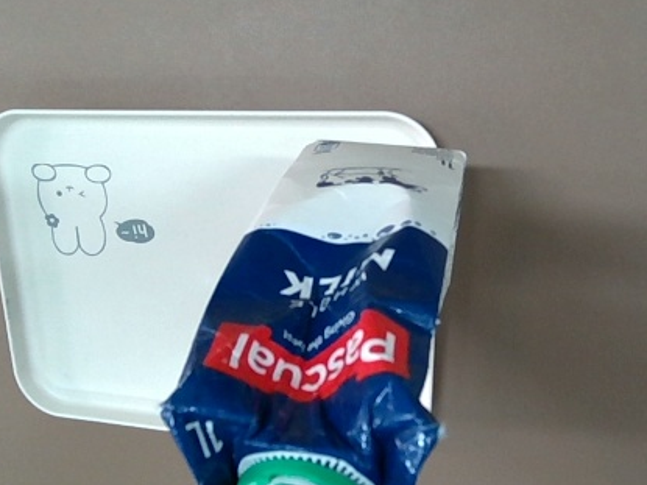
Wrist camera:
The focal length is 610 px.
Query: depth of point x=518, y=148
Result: 33.9 cm
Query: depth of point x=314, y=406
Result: 12.9 cm
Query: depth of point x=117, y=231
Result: 41.7 cm
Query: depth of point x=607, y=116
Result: 32.3 cm
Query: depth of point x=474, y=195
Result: 35.1 cm
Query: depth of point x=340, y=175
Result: 22.3 cm
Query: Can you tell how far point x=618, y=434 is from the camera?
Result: 35.8 cm
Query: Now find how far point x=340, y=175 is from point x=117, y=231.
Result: 24.3 cm
